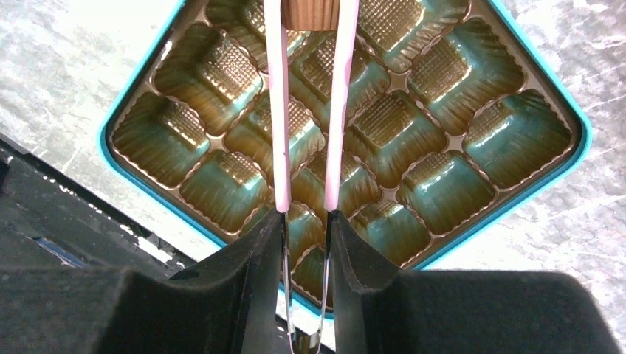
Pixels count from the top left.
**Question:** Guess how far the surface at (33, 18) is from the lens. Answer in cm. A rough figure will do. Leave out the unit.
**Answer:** 19

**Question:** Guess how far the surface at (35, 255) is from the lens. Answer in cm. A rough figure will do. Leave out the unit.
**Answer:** 27

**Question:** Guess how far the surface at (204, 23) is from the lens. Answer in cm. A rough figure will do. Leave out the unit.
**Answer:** 14

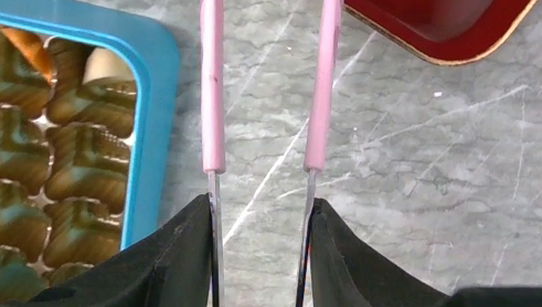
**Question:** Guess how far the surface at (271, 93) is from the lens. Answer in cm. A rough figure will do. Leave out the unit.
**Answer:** 26

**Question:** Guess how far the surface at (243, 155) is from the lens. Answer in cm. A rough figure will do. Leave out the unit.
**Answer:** 28

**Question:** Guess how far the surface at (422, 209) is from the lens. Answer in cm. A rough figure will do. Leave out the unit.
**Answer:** 29

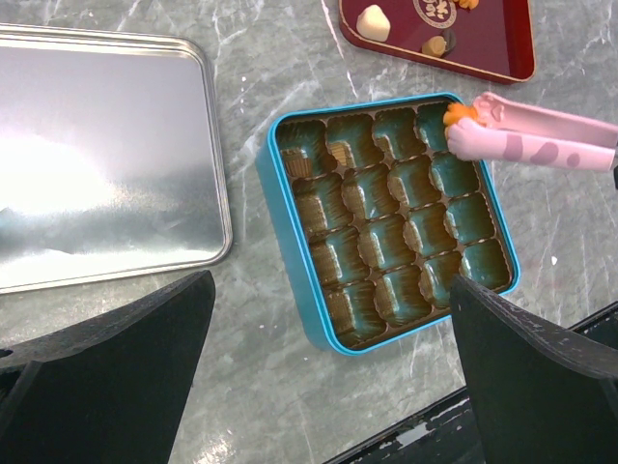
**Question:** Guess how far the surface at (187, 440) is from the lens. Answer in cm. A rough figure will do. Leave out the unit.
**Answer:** 30

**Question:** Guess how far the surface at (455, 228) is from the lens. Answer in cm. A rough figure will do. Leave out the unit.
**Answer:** 36

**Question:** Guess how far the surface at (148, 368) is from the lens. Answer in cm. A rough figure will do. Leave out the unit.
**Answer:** 11

